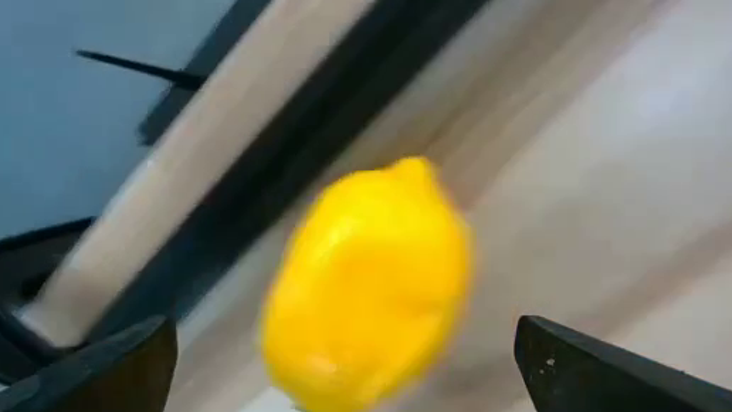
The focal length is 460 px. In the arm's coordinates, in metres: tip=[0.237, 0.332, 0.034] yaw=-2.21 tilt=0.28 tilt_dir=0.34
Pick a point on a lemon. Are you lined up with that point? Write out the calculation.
Lemon: at (366, 290)
Going straight down, the gripper lands at: (351, 340)
Error right in the image: about 0.003 m
Error up in the image: about 0.012 m
Image right, in the arm's axes = (cos(yaw), sin(yaw)) = (cos(-2.21), sin(-2.21)) = (-0.597, -0.803)
Image up, in the arm's axes = (-sin(yaw), cos(yaw)) = (0.803, -0.597)
Move = error right * image right + error up * image up = 0.003 * (-0.597, -0.803) + 0.012 * (0.803, -0.597) = (0.008, -0.010) m
Target = tip + move = (0.237, 0.332) + (0.008, -0.010) = (0.245, 0.322) m
Distance to move = sqrt(0.008^2 + (-0.010)^2) = 0.013 m
Lined up (within 0.02 m)? 0.013 < 0.02, so yes
